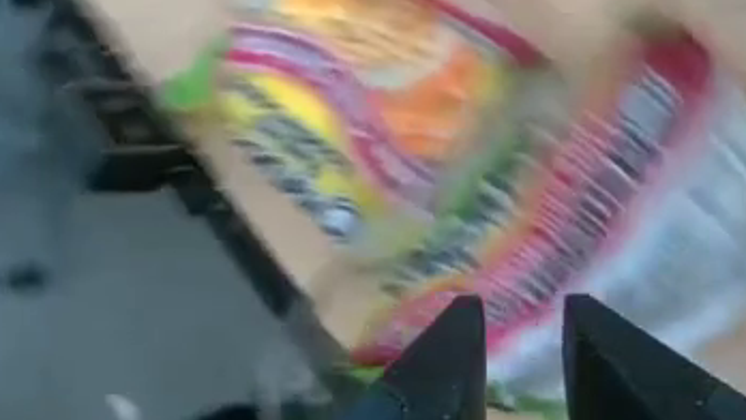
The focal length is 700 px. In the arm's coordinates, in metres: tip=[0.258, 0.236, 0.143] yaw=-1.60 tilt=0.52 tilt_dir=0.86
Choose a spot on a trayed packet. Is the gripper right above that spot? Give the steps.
Trayed packet: pixel (644, 219)
Spot straight below the gripper: (620, 265)
Error right in the image ≈ 0.006 m
Error up in the image ≈ 0.012 m
Image right, in the arm's axes = (cos(yaw), sin(yaw)) = (cos(-1.60), sin(-1.60)) = (-0.029, -1.000)
Image up, in the arm's axes = (-sin(yaw), cos(yaw)) = (1.000, -0.029)
Move = error right × image right + error up × image up = 0.006 × (-0.029, -1.000) + 0.012 × (1.000, -0.029) = (0.012, -0.006) m
Target = tip + move = (0.258, 0.236) + (0.012, -0.006) = (0.270, 0.230) m
Distance to move = √(0.012² + (-0.006)²) = 0.013 m
Lined up (within 0.02 m)? 0.013 < 0.02, so yes
